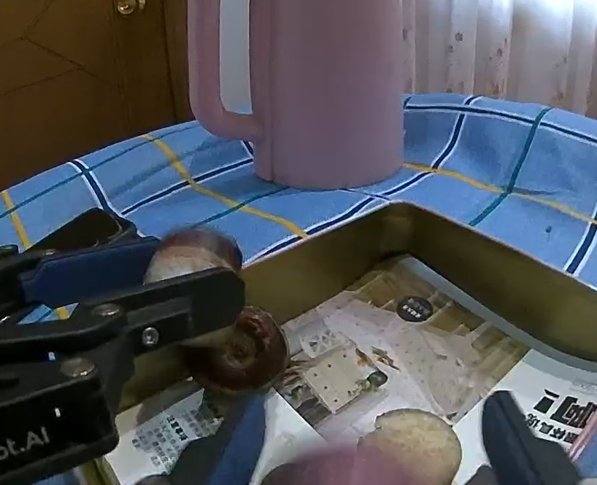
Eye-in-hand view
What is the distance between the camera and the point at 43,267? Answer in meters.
0.140 meters

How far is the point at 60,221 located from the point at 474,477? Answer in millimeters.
357 millimeters

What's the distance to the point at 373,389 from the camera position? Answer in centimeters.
18.4 centimeters

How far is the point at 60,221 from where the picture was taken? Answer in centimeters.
34.8 centimeters

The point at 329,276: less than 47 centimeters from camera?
yep

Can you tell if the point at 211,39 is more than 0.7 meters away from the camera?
nope

